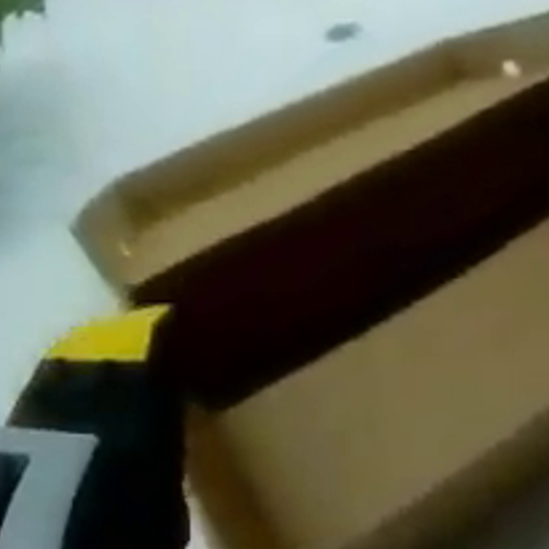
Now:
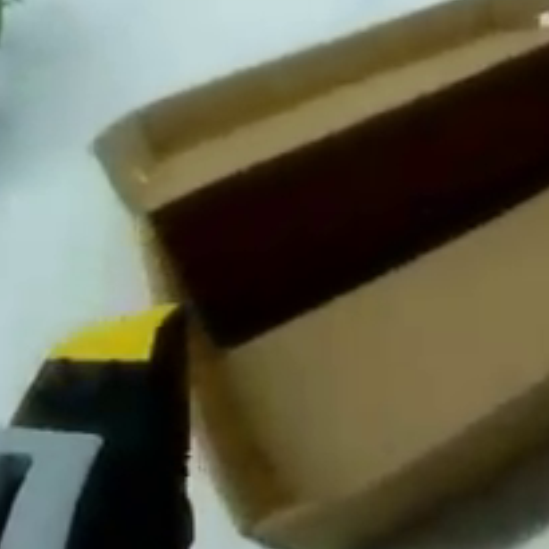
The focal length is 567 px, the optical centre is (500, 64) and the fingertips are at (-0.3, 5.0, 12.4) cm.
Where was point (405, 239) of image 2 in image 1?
[384, 295]
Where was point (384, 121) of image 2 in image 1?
[358, 182]
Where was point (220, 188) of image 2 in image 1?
[201, 260]
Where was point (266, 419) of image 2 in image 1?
[258, 471]
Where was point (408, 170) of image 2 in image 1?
[379, 231]
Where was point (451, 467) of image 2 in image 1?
[446, 505]
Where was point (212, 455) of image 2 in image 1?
[203, 512]
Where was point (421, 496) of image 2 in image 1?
[417, 537]
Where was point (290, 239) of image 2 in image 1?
[270, 304]
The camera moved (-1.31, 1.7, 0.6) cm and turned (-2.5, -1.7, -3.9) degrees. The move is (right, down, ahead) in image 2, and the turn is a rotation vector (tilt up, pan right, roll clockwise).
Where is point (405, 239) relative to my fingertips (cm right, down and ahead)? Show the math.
In image 1: (384, 295)
Lens distortion: too large to triangulate
Estimated depth: about 30.5 cm
Right of the camera: about -5.3 cm
Down from the camera: about 9.8 cm
Offset = (right, down, depth) - fingertips = (-5.3, 9.8, 30.5) - (-0.3, 5.0, 12.4) = (-5.0, 4.8, 18.1) cm
Between the fingers? no
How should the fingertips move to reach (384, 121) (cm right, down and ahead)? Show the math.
In image 1: (358, 182)
Lens distortion: too large to triangulate
Estimated depth: about 27.4 cm
Right of the camera = (x - centre x) * depth / focal length = (384 - 500) * 27.4 / 567 = -5.6 cm
Down from the camera = (y - centre y) * depth / focal length = (121 - 64) * 27.4 / 567 = 2.8 cm
Offset = (right, down, depth) - fingertips = (-5.6, 2.8, 27.4) - (-0.3, 5.0, 12.4) = (-5.3, -2.2, 15.0) cm
Between the fingers? no
